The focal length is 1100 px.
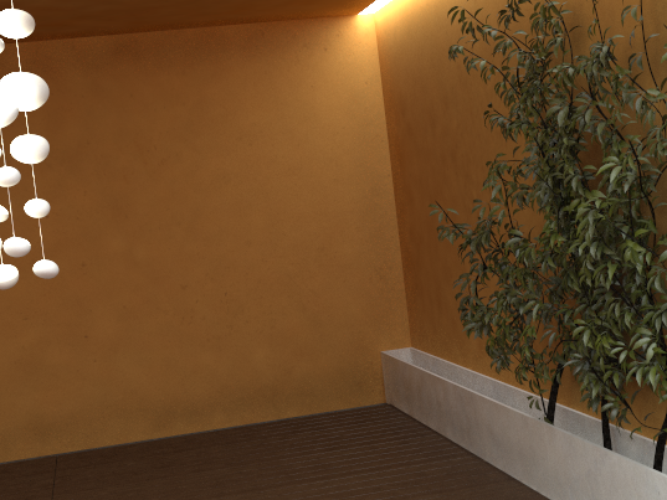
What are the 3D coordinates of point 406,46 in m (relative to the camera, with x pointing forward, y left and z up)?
(7.75, -0.52, 1.44)

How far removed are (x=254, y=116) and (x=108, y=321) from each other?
1.88m

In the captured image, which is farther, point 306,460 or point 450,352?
point 450,352

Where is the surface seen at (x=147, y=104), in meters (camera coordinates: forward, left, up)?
(8.09, 1.38, 1.07)

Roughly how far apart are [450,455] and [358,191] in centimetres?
253

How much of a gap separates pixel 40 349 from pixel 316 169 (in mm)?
2441

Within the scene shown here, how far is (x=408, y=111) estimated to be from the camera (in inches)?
311

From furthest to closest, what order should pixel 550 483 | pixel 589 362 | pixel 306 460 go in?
1. pixel 306 460
2. pixel 550 483
3. pixel 589 362

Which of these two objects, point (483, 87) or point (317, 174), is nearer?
point (483, 87)

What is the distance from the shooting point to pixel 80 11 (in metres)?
6.99

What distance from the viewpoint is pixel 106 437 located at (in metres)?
8.09

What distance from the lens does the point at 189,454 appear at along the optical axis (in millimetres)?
7457

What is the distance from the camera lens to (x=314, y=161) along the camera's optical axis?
8386 mm

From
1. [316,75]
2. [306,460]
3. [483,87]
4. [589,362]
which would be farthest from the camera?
[316,75]

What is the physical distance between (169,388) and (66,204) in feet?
5.13

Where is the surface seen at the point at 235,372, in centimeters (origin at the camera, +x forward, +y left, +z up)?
(829, 74, -93)

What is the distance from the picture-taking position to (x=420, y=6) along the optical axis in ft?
24.1

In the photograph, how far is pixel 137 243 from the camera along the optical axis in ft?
26.6

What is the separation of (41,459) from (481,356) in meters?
3.22

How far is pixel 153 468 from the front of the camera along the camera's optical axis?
23.5ft

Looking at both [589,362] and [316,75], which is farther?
[316,75]

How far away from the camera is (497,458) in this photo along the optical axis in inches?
246

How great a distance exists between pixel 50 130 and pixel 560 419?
13.9 feet
